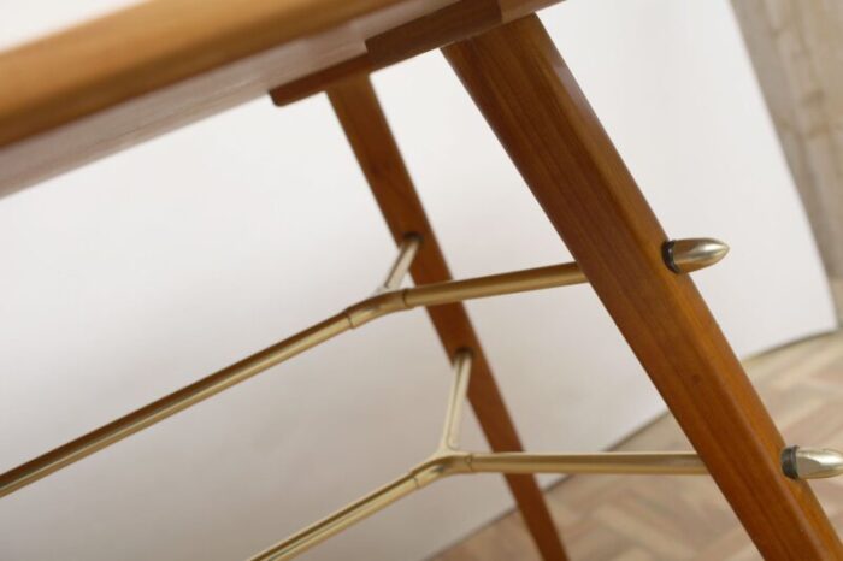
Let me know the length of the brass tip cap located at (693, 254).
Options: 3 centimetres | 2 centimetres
3 centimetres
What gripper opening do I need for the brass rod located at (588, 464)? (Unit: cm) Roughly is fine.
1 centimetre
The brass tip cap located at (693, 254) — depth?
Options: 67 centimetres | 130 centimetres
67 centimetres
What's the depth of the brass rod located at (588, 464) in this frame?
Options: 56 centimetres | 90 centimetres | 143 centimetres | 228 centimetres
90 centimetres
